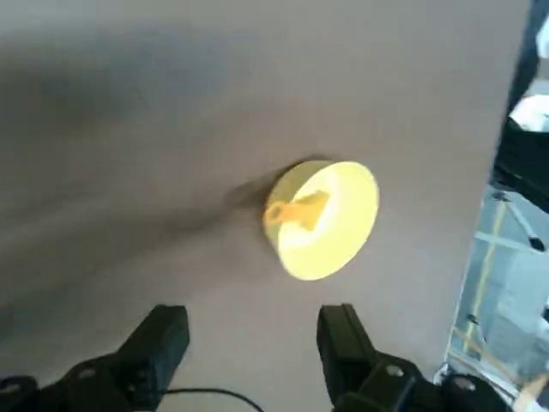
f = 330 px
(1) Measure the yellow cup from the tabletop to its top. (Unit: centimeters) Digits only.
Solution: 4.5
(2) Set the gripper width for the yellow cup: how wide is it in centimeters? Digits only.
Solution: 11.3
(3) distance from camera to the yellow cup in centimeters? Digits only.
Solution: 33.0
